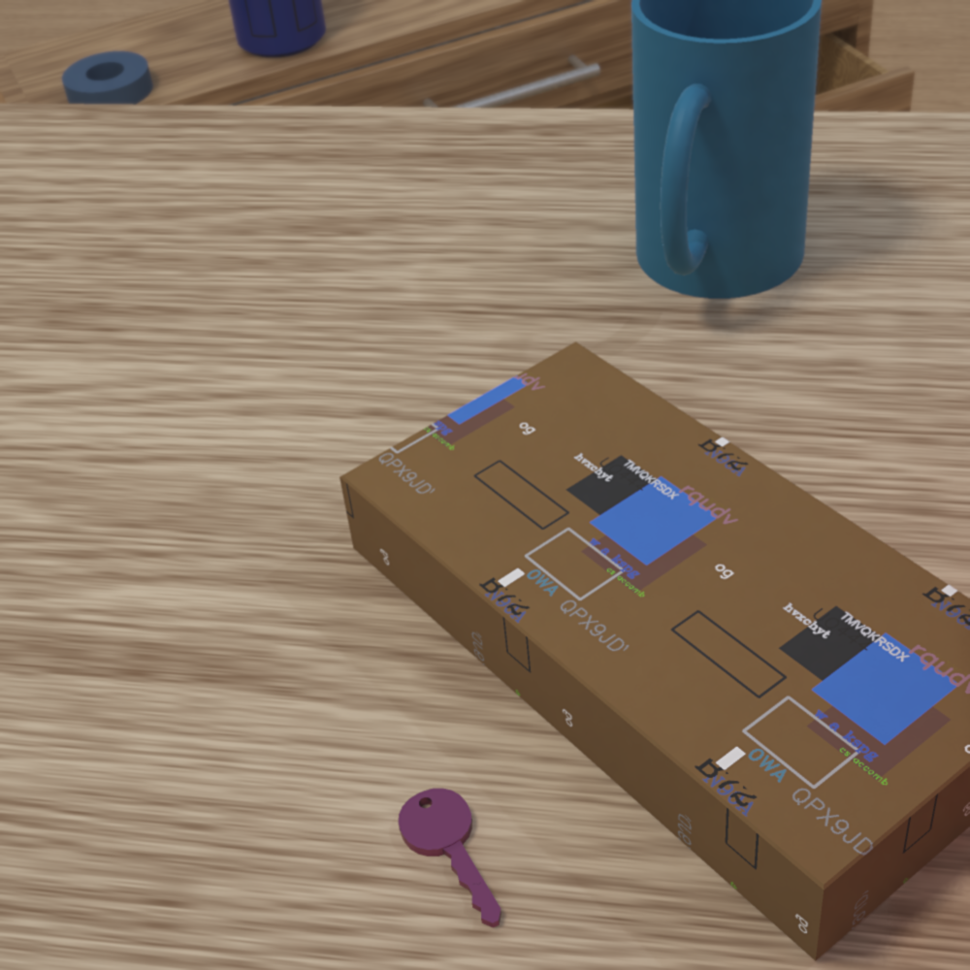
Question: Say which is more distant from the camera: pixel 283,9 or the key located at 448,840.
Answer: pixel 283,9

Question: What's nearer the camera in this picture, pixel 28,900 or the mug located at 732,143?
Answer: pixel 28,900

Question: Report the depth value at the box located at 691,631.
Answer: 0.462 metres

